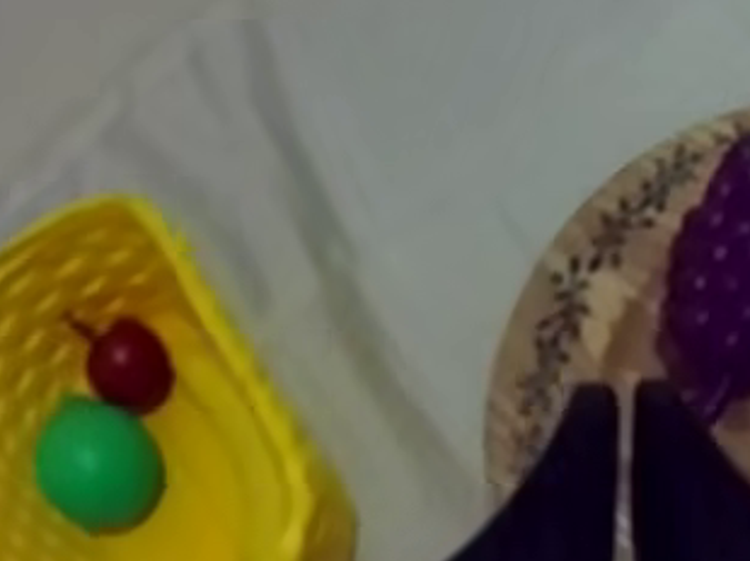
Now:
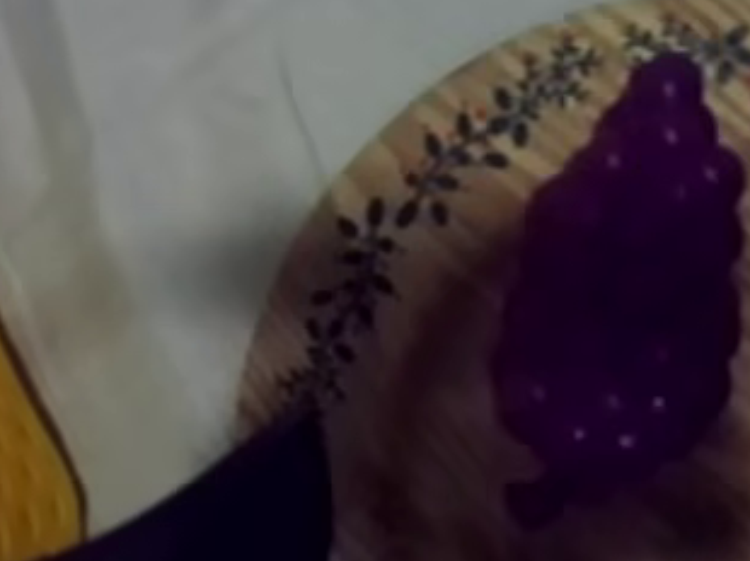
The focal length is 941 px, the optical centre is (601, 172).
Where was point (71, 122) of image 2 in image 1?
[333, 245]
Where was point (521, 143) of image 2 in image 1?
[661, 210]
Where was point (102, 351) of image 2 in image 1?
[365, 397]
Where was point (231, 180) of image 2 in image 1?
[459, 271]
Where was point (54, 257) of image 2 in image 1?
[324, 336]
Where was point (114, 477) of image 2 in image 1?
[372, 491]
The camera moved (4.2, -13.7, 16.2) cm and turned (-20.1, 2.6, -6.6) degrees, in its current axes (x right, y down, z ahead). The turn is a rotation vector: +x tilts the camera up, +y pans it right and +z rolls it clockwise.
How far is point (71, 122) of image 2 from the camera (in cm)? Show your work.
In image 1: (333, 245)
Lens distortion: too large to triangulate
Depth by eye ≈ 33.1 cm
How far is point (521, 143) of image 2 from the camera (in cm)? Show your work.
In image 1: (661, 210)
Lens distortion: small
Corrected for the turn = (661, 210) rotated by (20.1, -2.6, 6.6) degrees = (635, -124)
Disparity in y = -124 − 143 = -267 px
Pixels from centre = -124 − 172 = -296 px
Depth = (focal length × move down − pixels from centre × move ahead) ÷ disparity = (941 × (-13.7) − (-296) × 16.2) ÷ (-267) = (-12891.7 − (-4795.2)) ÷ (-267) = -8096.5 ÷ (-267) = 30.3 cm
